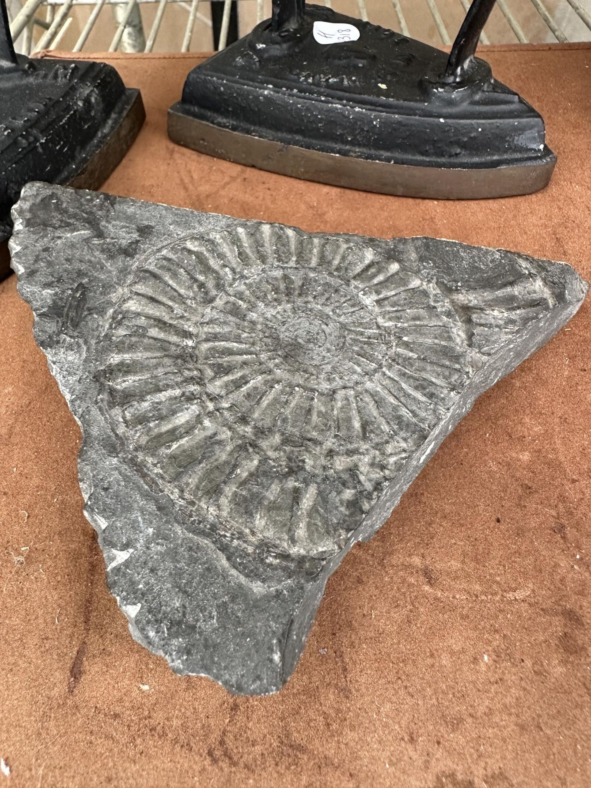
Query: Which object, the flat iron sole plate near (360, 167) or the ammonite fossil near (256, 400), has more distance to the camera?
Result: flat iron sole plate
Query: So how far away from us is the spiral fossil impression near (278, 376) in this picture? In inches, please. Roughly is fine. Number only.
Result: 10
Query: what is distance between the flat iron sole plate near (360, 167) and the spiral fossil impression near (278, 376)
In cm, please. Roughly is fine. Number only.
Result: 13
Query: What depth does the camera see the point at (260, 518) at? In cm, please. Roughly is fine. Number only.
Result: 24
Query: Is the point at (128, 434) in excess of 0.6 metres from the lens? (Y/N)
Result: N
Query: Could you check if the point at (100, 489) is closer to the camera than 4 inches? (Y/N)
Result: N
